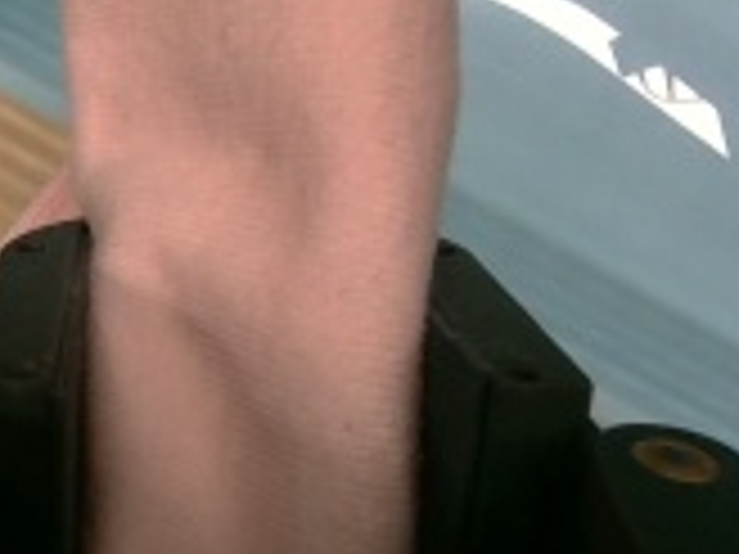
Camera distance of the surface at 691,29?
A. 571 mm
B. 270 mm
B
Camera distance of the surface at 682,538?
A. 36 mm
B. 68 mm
B
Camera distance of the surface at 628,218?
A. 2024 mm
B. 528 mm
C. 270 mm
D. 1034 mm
C
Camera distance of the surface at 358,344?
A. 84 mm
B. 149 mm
A
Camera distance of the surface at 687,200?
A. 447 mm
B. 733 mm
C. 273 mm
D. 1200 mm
C
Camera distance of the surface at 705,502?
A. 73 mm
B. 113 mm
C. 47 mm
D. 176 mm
A
